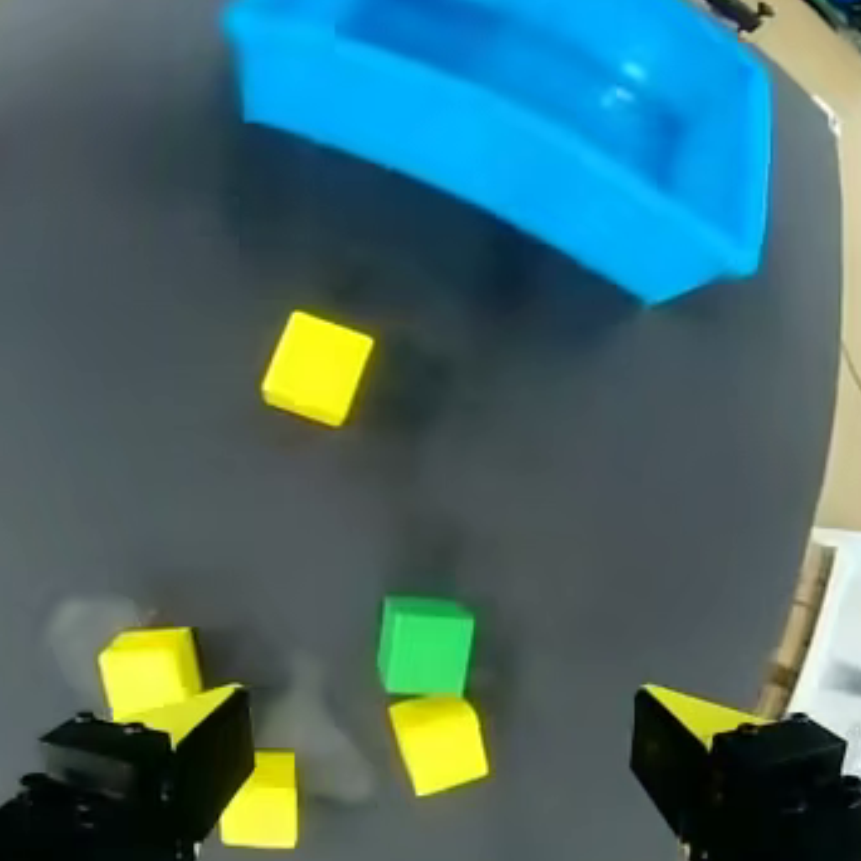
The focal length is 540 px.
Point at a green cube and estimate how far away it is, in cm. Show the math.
Location: (426, 638)
Opposite edges: (382, 642), (469, 652)
Size in the image = √((469 − 382)² + (652 − 642)²) = 88 px
Physical size ≈ 3.1 cm
Distance = focal length × physical size / size in the image = 540 × 3.1 / 88 = 19.0 cm
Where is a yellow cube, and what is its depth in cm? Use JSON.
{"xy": [313, 376], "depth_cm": 16.8}
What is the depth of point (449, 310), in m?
0.204
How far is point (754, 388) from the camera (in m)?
0.245
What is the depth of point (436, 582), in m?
0.209
